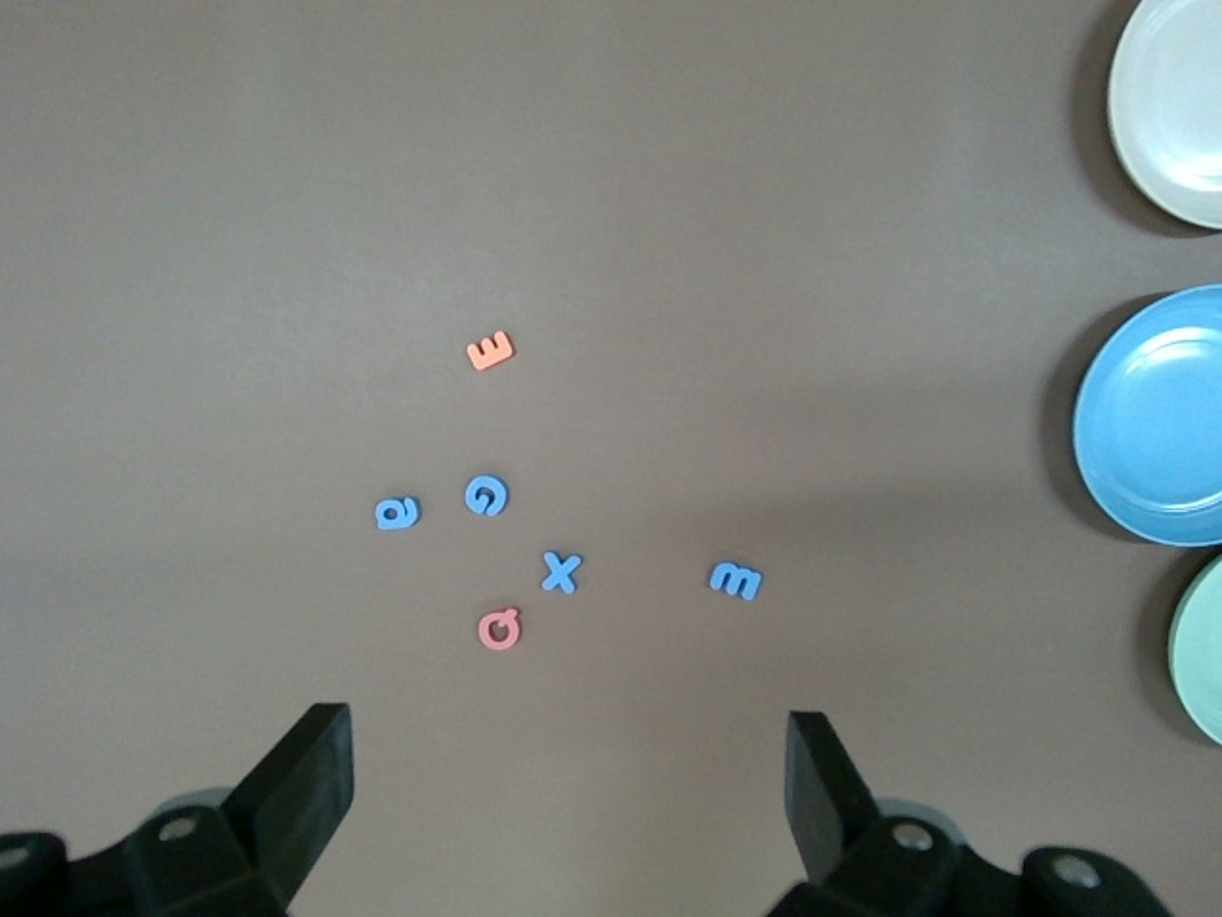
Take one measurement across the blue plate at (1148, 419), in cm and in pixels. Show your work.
True size ≈ 17.6 cm
Opposite edges: (1147, 308), (1147, 537)
Apparent size = 537 − 308 = 229 px
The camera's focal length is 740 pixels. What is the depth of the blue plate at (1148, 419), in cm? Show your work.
Depth = focal length × true size ÷ apparent size = 740 × 17.6 ÷ 229 = 56.9 cm
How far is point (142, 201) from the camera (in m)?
0.560
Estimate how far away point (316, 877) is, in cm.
64.9
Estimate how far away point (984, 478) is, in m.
0.588
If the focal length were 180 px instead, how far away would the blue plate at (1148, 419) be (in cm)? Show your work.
Depth = focal length × true size ÷ apparent size = 180 × 17.6 ÷ 229 = 13.8 cm
